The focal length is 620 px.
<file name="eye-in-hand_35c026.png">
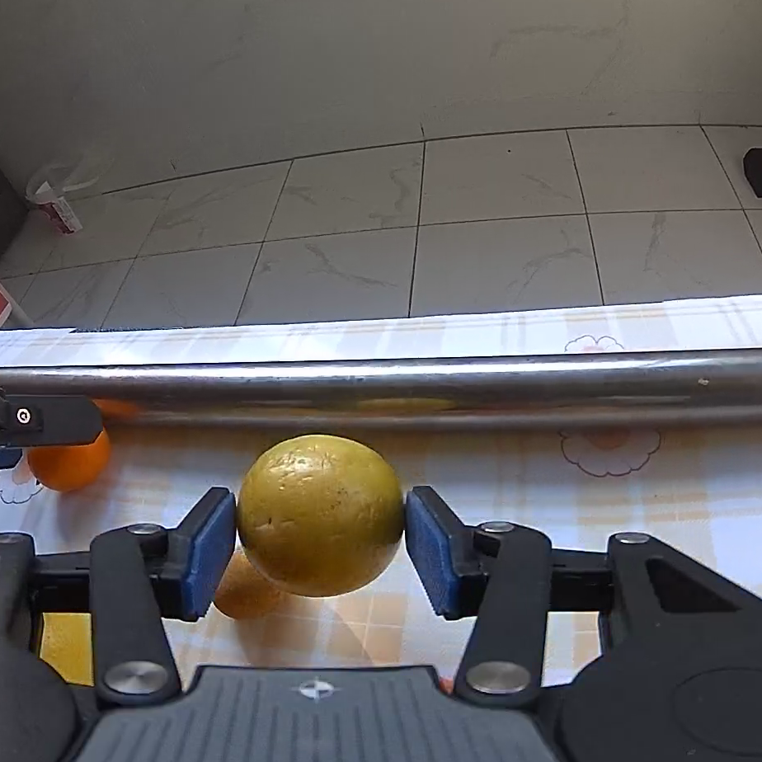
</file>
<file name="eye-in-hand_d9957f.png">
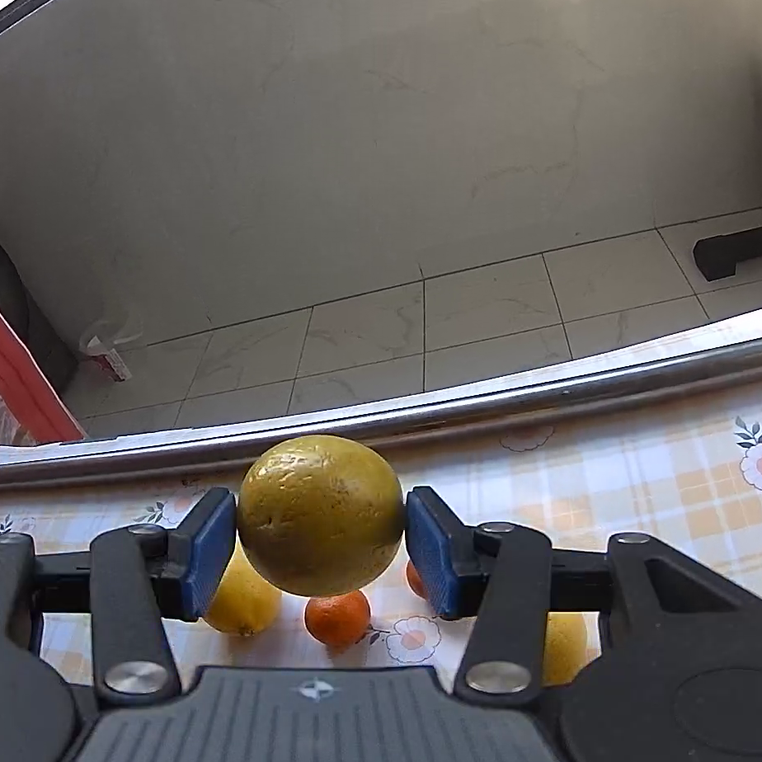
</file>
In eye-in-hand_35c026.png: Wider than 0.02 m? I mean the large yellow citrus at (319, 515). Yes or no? Yes.
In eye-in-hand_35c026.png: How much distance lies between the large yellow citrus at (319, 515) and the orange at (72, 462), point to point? 0.169 m.
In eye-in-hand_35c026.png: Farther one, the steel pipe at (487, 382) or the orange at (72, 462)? The orange.
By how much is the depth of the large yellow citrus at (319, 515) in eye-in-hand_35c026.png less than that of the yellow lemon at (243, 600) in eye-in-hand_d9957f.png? 0.217 m.
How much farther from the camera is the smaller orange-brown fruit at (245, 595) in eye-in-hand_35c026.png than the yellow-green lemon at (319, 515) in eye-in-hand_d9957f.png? 0.080 m.
